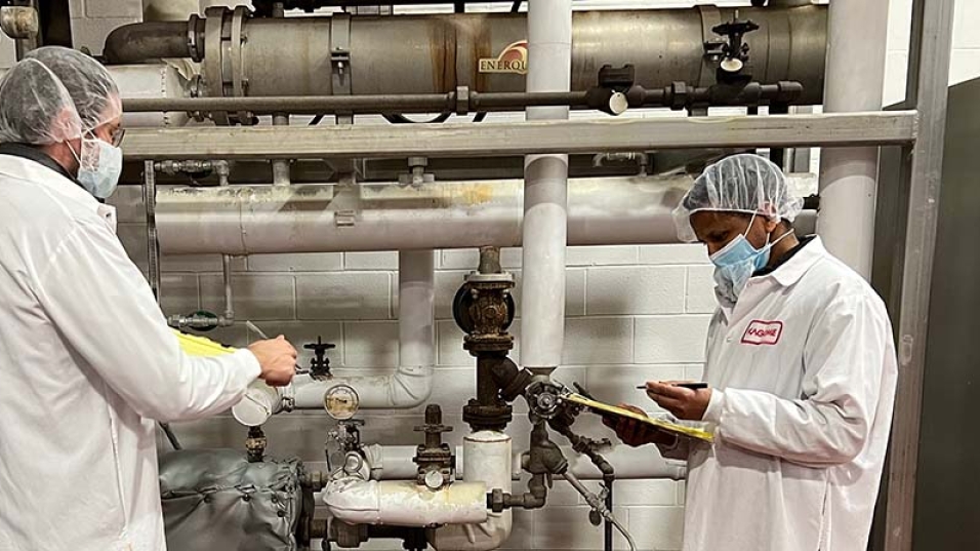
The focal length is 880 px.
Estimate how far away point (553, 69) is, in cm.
166.4
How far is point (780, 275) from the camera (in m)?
1.545
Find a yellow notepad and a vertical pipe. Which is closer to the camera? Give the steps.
Yellow notepad: pixel (642, 418), depth ≈ 159.5 cm
Vertical pipe: pixel (417, 310), depth ≈ 214.6 cm
Depths: 159.5 < 214.6
Answer: yellow notepad
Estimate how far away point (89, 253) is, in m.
1.297
